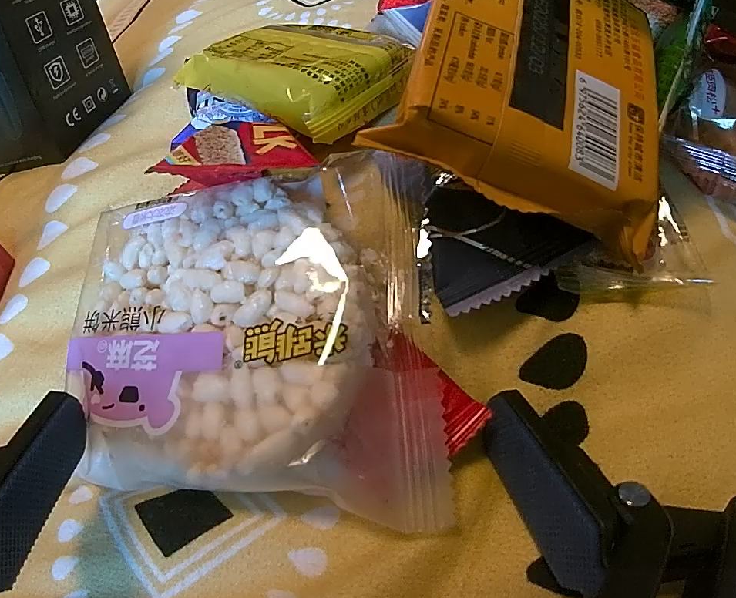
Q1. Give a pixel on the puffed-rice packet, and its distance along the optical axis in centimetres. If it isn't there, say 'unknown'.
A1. (x=236, y=327), 10 cm

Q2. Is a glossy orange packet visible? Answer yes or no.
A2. Yes

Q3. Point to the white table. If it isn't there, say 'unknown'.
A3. unknown

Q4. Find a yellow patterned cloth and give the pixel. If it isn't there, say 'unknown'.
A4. (x=636, y=443)

